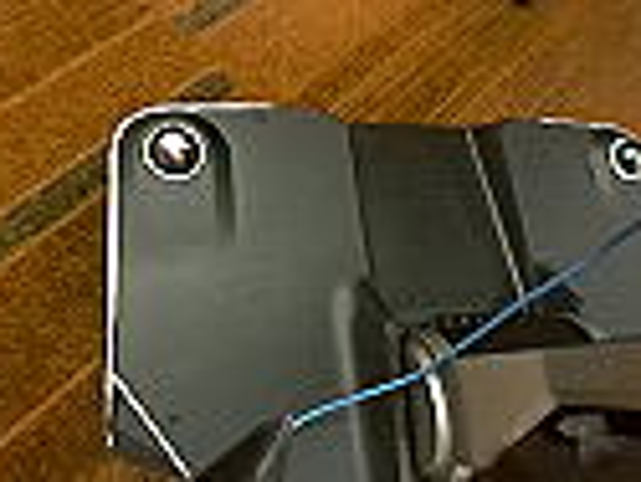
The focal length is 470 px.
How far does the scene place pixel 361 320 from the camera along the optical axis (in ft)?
1.388

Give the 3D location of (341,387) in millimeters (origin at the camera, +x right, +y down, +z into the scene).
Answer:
(18, 127, 402)

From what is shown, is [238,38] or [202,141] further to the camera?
[238,38]

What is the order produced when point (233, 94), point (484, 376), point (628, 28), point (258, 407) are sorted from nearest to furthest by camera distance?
point (484, 376) → point (258, 407) → point (233, 94) → point (628, 28)

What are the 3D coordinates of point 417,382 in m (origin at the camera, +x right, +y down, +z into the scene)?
(0.076, 0.109, 0.355)

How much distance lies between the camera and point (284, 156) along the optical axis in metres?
0.465

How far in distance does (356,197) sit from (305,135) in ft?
0.271

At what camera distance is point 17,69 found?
717mm

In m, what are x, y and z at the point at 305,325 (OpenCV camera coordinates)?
(-0.013, 0.075, 0.416)

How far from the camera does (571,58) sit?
98.0 centimetres

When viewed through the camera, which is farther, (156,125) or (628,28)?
(628,28)

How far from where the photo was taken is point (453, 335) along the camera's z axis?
40.0 centimetres

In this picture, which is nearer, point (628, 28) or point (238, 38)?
point (238, 38)

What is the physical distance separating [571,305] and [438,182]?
0.201 metres

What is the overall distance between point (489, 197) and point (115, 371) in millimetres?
428

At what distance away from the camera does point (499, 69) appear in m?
0.927

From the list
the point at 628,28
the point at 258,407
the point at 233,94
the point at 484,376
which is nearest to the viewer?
the point at 484,376

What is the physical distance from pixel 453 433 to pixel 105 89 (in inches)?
27.22

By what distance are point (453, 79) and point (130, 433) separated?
0.809 m

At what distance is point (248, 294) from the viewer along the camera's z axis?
1.376 feet

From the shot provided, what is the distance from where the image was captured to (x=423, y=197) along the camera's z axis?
519 millimetres

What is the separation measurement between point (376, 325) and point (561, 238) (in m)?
0.258

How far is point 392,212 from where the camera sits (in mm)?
501
